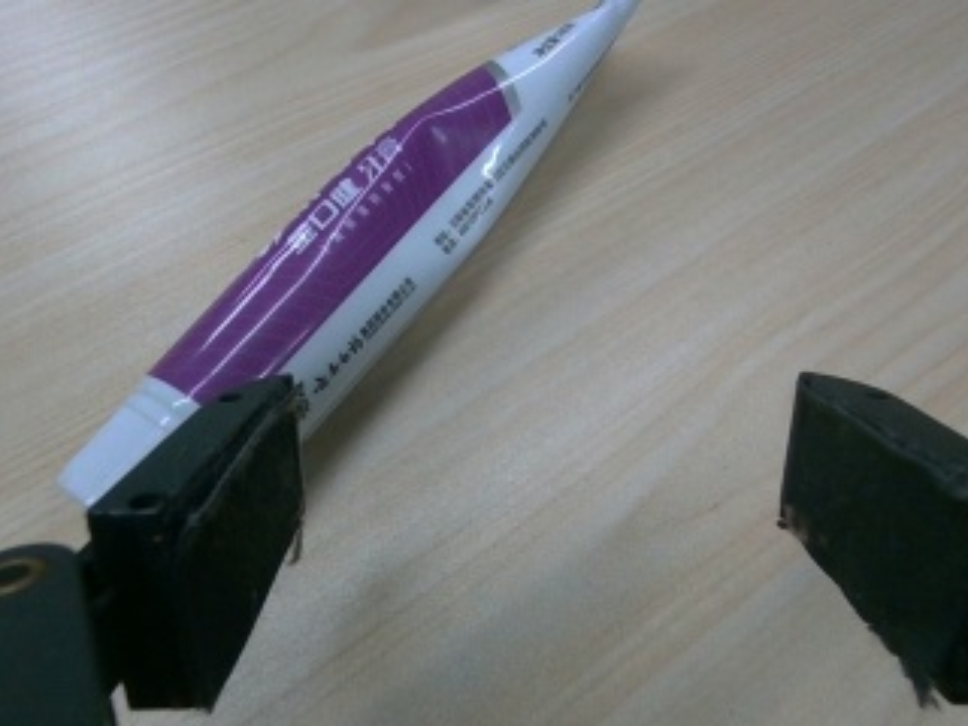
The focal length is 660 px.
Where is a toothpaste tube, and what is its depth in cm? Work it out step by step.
Pixel: (307, 316)
Endpoints: (309, 205), (419, 309)
Span in pixels = √((419 - 309)² + (309 - 205)²) = 151 px
Real span ≈ 3.1 cm
Distance = focal length · real span / span in pixels = 660 · 3.1 / 151 = 13.5 cm
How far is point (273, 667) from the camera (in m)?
0.12
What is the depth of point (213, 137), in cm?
19.3
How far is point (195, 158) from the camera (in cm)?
18.8
